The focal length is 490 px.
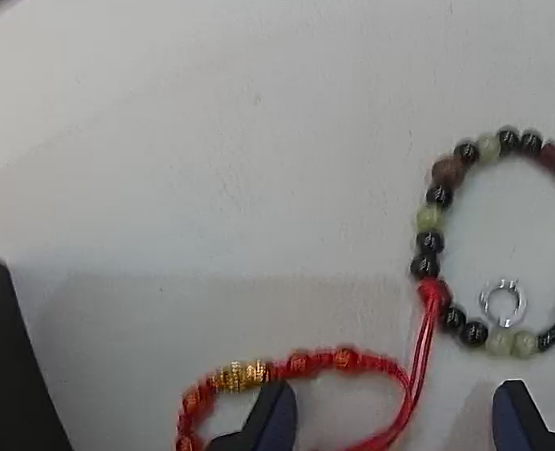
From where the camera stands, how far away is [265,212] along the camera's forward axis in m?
0.143

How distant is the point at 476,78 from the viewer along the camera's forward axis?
5.84 inches

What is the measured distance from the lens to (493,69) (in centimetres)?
14.9

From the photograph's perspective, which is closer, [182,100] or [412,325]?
[412,325]

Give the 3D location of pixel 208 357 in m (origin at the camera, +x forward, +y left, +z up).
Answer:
(0.131, 0.020, -0.035)

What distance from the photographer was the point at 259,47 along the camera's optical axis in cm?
16.6

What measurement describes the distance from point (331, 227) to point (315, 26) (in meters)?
0.077

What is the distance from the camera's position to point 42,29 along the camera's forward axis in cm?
19.3

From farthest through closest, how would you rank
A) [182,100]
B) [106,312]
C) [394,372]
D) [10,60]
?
[10,60] → [182,100] → [106,312] → [394,372]

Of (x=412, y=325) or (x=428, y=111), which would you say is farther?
(x=428, y=111)

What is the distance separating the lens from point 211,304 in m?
0.136

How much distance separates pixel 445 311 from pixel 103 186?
0.371 feet

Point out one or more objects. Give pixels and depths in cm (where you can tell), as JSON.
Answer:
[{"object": "small silver ring", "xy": [502, 305]}, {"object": "red cord bracelet", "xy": [307, 389]}, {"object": "white table", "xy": [244, 155], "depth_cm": 15.1}]

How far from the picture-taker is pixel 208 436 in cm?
12.4

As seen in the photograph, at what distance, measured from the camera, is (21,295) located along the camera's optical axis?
0.486 ft

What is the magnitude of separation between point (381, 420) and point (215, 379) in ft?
0.148

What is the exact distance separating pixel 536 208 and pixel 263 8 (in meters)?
0.120

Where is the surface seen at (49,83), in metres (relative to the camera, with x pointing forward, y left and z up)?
(0.179, 0.094, 0.057)
